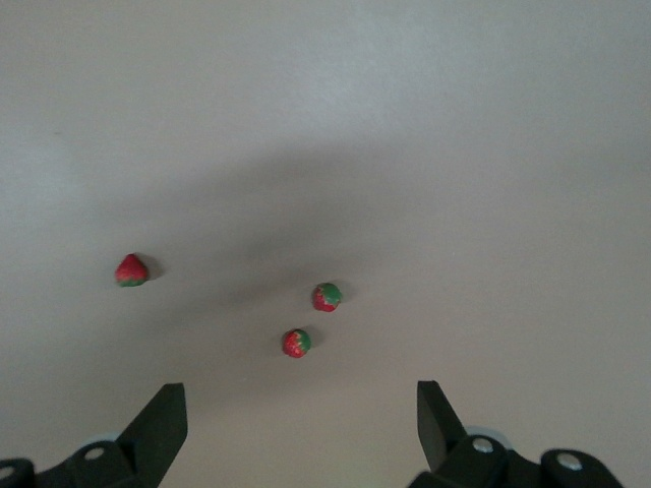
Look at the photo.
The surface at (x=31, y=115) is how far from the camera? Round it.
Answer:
Around 0.42 metres.
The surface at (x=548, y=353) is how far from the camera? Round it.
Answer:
Around 0.53 metres.
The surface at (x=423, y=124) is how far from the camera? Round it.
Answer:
Around 0.43 metres.
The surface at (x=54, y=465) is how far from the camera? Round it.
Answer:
Around 0.56 metres.
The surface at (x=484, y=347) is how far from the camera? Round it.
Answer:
Around 0.52 metres.
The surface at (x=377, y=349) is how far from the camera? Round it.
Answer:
Around 0.52 metres.
